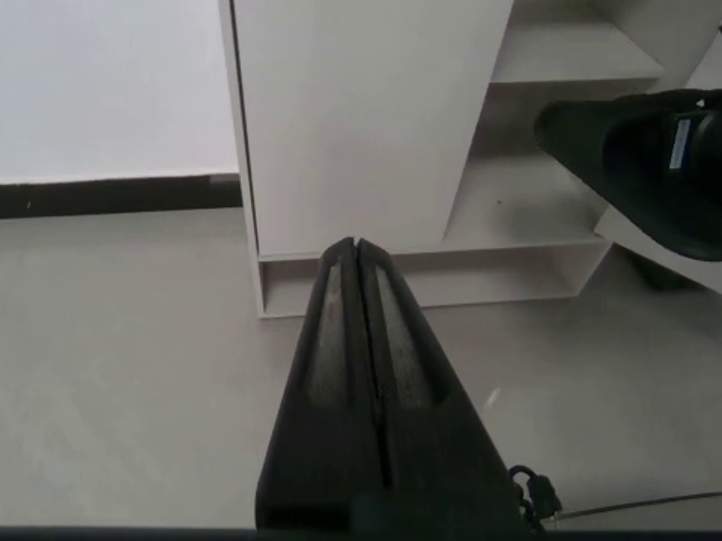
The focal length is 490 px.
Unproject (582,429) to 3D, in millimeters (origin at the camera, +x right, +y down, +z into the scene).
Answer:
(291, 210, 670)

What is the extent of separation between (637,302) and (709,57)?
0.420 metres

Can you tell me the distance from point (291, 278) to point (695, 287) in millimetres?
655

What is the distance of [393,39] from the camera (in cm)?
42.7

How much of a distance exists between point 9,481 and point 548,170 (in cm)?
82.4

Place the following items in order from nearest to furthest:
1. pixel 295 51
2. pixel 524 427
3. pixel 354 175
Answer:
1. pixel 295 51
2. pixel 354 175
3. pixel 524 427

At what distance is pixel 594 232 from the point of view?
685mm

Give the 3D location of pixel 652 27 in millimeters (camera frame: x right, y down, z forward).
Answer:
(321, -270, 573)

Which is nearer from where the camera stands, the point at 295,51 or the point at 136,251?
the point at 295,51

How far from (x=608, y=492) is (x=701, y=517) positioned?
115mm

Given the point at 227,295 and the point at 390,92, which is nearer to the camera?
the point at 390,92

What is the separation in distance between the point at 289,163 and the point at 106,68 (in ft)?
1.119

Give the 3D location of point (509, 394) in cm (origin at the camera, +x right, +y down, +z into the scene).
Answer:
(19.9, 17.0, 68.5)

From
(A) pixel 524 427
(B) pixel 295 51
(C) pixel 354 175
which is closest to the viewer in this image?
(B) pixel 295 51

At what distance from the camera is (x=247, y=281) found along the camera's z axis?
737 millimetres

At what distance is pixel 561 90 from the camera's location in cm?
73.7

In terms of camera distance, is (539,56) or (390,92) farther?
(539,56)

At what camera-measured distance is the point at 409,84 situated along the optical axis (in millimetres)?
463

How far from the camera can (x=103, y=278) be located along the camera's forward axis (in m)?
0.710

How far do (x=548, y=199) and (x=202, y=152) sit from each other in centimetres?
51.9

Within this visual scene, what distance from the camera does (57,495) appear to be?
1.734 feet

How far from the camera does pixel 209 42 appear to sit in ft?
2.079

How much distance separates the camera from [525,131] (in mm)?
795
